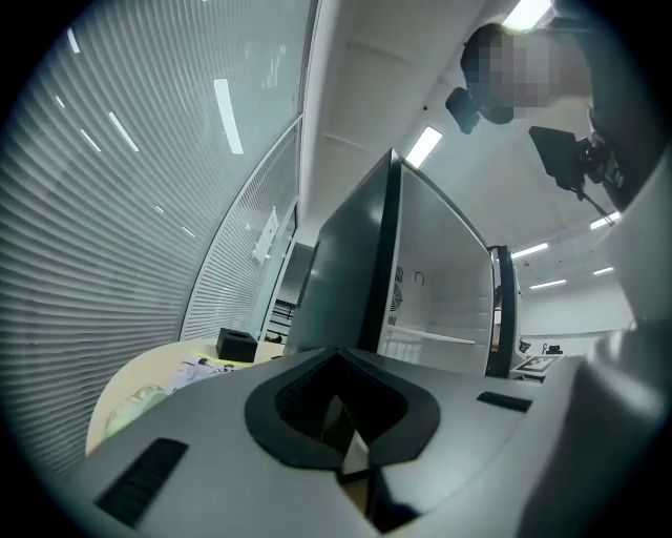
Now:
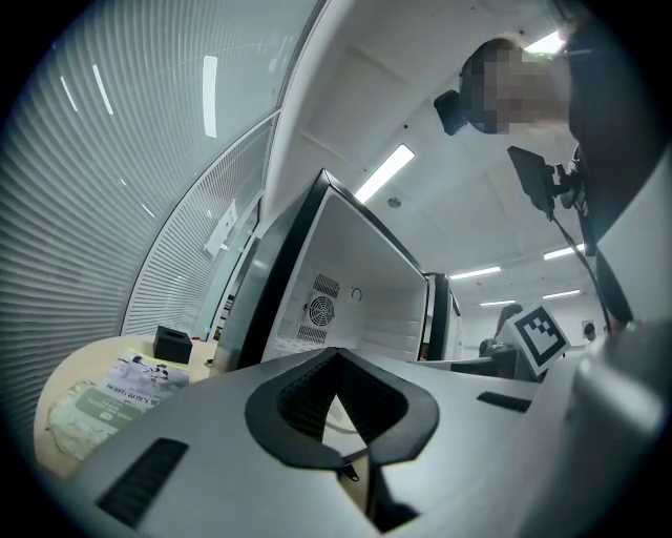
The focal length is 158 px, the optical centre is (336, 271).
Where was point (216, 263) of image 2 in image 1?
[264, 270]
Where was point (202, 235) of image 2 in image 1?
[250, 244]
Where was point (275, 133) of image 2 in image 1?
[301, 139]
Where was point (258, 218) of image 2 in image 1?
[296, 224]
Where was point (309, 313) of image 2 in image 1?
hidden
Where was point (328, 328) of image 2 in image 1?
[397, 313]
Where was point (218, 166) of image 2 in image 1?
[257, 176]
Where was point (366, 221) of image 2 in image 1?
[438, 197]
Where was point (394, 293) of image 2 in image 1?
[458, 273]
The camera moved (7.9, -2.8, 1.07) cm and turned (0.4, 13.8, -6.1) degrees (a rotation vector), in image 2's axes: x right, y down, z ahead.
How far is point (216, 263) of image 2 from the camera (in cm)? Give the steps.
Match in image 1: (264, 270)
Lens distortion: too large to triangulate
Depth ≈ 142.0 cm
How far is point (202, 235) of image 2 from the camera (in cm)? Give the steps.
Match in image 1: (250, 244)
Lens distortion: too large to triangulate
Depth ≈ 92.8 cm
